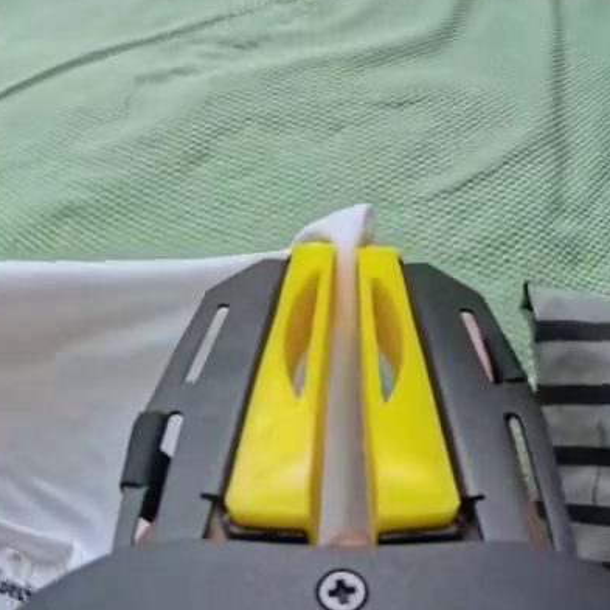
please estimate depth for the surface at [190, 103]
A rough figure will do. Answer: About 368 mm.
please estimate depth for the surface at [424, 51]
A rough figure will do. Answer: About 385 mm.
please estimate depth for the surface at [408, 44]
A rough figure will do. Answer: About 389 mm.
please estimate depth for the surface at [550, 5]
A rough figure will do. Answer: About 422 mm.
please estimate depth for the surface at [284, 213]
A rough figure will do. Answer: About 319 mm.
please estimate depth for the surface at [312, 34]
A rough figure will do. Answer: About 405 mm.
How far off is the surface at [117, 208] from whoever took this picture? A rough figure will do. Answer: About 331 mm.
Q: distance between the surface at [117, 208] and the surface at [190, 103]? A rough figure will do. Answer: About 123 mm.
